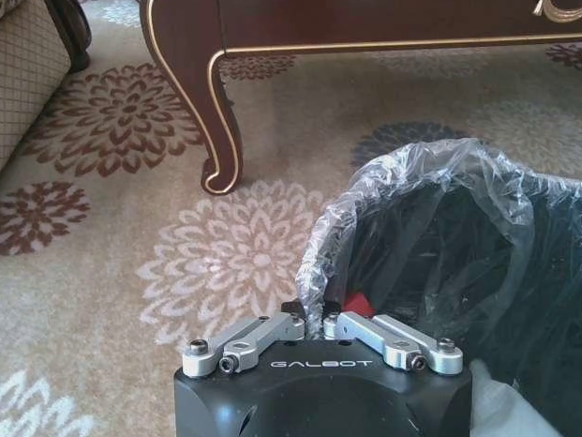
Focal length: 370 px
Say which is nearer to the lens: pixel column 290, row 92 or pixel column 86, row 324.
1. pixel column 86, row 324
2. pixel column 290, row 92
-> 1
How far off is pixel column 308, row 177 from whoever took this picture?
1. 21.7 centimetres
2. 87.1 centimetres
3. 43.4 centimetres
-> 2
Distance from pixel column 308, row 177 to pixel column 218, row 325?
1. 40.9 centimetres
2. 73.8 centimetres
3. 12.6 centimetres
4. 22.7 centimetres
-> 1
does pixel column 218, row 325 sit closer to the lens than pixel column 34, row 136 does
1. Yes
2. No
-> 1
Is the camera more than 50 centimetres away from pixel column 506, row 92?
1. Yes
2. No
-> 1
Find the distance between pixel column 544, row 128 and the camera.
1. 172.1 centimetres
2. 100.1 centimetres
3. 58.3 centimetres
4. 295.9 centimetres
-> 2
What is the Euclidean distance between pixel column 544, row 128 and pixel column 290, row 92?
1. 221.1 centimetres
2. 386.7 centimetres
3. 126.5 centimetres
4. 72.3 centimetres
-> 4
